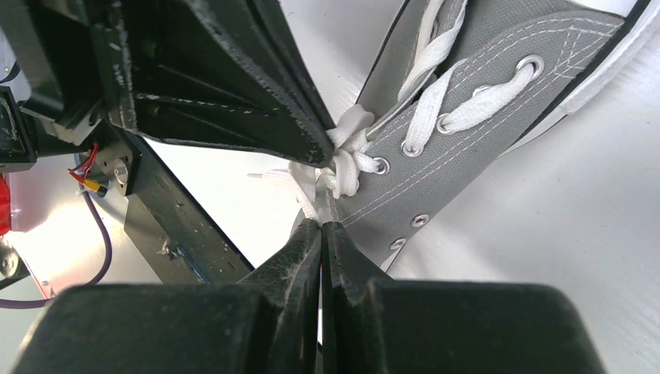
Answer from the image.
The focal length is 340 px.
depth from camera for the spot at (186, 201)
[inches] 13.1 inches.
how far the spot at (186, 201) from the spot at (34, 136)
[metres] 0.179 metres.
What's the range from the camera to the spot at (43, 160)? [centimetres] 56.6 centimetres.
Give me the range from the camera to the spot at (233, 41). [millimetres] 101 millimetres.
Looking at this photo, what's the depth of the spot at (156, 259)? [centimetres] 39.2 centimetres.
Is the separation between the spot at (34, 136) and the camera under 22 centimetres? Nope.
